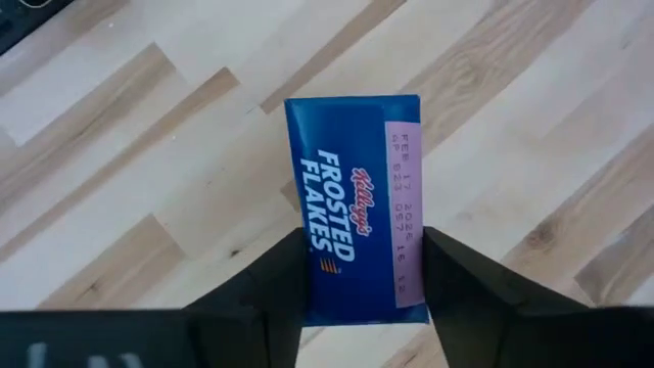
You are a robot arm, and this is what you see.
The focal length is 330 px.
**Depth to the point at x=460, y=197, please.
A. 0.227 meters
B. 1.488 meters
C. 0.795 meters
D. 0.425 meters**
A.

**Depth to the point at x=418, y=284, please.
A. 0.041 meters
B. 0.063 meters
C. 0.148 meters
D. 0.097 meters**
D.

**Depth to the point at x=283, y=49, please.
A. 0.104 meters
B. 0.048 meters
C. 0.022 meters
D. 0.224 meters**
D.

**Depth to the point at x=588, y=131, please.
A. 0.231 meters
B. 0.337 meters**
A.

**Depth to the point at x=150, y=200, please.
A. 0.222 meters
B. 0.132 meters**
A.

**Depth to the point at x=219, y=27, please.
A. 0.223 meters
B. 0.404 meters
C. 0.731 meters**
A.

